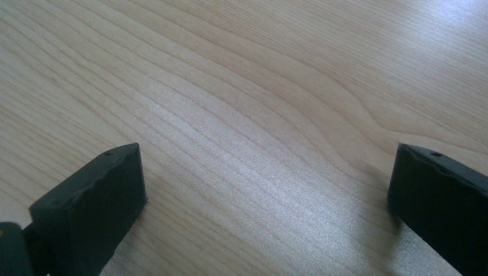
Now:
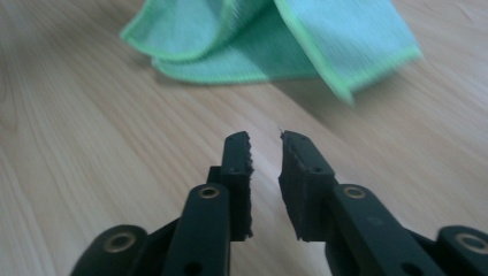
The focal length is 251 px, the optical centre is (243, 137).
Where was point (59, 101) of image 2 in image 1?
out of view
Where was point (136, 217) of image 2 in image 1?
out of view
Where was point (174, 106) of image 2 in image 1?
out of view
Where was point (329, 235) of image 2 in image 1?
on the gripper
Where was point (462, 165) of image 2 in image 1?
out of view
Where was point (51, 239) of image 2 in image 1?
out of view
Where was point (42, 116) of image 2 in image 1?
out of view
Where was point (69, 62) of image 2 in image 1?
out of view
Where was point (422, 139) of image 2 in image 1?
out of view
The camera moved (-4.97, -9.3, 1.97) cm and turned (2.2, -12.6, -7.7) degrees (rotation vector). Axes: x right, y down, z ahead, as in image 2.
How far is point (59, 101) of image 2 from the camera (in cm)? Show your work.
Match in image 1: out of view, so can't triangulate
Depth ~ 19.1 cm
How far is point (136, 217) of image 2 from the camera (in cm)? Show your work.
Match in image 1: out of view, so can't triangulate
Depth ~ 13.6 cm
